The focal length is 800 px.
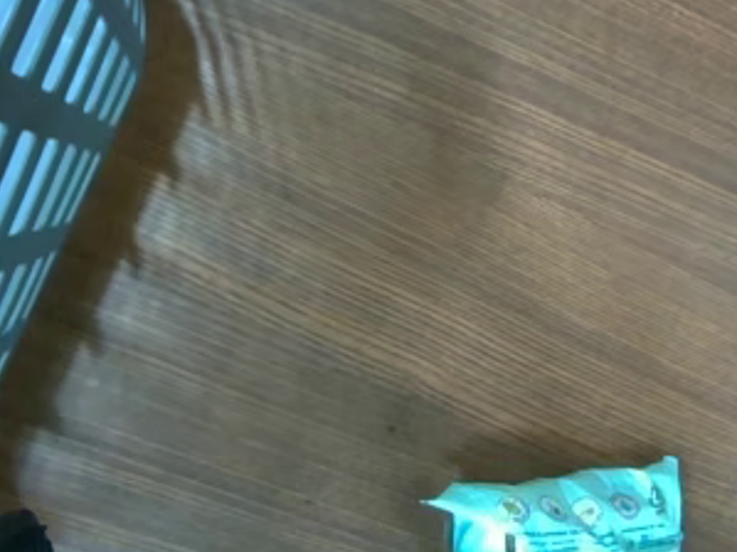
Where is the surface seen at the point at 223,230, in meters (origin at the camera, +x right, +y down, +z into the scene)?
(-0.058, -0.019, 0.335)

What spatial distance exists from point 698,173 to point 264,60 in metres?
0.19

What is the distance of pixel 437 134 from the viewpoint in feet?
1.11

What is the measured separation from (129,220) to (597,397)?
0.693ft

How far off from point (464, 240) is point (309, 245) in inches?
2.57

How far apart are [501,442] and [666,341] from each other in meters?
0.09

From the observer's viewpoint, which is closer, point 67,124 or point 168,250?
point 67,124

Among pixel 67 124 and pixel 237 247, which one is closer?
pixel 67 124

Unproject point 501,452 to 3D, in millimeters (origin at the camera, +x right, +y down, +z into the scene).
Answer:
(58, 77, 345)

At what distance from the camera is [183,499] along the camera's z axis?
0.34 m

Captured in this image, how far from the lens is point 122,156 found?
332mm

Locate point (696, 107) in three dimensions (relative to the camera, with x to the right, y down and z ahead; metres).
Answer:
(0.146, -0.075, 0.342)

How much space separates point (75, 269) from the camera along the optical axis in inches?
13.12

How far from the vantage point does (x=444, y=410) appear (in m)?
0.34

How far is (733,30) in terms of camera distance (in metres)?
0.34

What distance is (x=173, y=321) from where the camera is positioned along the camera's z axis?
336mm

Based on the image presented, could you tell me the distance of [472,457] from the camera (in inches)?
13.56

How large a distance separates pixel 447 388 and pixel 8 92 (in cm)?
22.2

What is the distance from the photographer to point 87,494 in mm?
337

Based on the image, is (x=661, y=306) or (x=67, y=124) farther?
(x=661, y=306)

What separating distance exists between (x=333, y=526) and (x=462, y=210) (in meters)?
0.14
